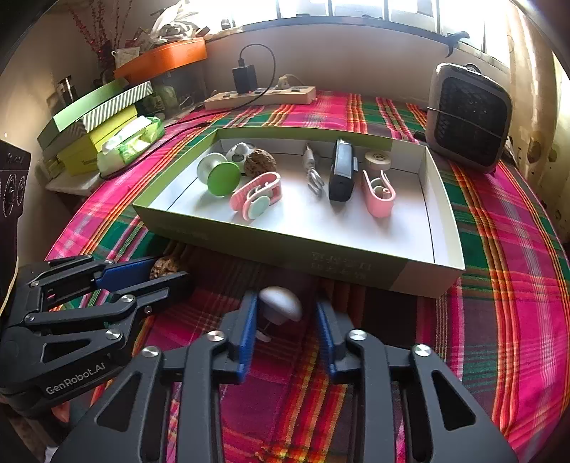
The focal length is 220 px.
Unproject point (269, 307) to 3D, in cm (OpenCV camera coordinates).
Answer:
(-0.7, 3.5, 10.7)

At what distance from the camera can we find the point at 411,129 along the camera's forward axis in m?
0.284

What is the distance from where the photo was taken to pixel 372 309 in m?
0.119

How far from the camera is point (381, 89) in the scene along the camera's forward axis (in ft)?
1.367

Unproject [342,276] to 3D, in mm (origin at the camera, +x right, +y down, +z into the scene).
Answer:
(35, 22, 125)

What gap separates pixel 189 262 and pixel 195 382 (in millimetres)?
116

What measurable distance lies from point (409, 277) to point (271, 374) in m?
0.092

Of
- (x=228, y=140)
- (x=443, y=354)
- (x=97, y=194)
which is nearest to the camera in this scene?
(x=443, y=354)

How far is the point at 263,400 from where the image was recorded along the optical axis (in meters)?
0.092

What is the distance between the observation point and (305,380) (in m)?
0.098

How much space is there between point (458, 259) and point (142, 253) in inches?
9.30

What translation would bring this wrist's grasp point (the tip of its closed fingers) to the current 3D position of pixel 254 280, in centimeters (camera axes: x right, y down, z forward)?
(-2.0, -0.9, 1.2)

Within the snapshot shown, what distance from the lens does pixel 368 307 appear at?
0.395 ft

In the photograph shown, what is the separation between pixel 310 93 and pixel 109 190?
1.341 ft

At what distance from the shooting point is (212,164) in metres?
0.189

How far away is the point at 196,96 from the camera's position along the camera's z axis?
20.56 inches

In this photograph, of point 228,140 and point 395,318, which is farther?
point 228,140

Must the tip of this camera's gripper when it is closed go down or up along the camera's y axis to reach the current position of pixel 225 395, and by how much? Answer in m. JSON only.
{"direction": "down", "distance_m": 0.049}

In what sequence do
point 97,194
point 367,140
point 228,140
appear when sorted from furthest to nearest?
1. point 97,194
2. point 228,140
3. point 367,140

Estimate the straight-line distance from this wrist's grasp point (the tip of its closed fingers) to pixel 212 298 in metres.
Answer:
0.048

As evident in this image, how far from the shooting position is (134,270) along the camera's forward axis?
12.4 cm

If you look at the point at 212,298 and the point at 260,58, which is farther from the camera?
the point at 260,58

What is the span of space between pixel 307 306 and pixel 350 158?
0.418ft

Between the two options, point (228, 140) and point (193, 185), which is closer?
point (193, 185)

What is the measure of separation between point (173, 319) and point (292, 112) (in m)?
0.363

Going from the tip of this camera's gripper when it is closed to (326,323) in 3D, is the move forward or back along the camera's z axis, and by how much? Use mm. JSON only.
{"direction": "back", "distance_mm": 43}

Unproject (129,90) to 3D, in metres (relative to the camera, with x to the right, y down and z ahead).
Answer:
(-0.336, -0.325, 0.309)
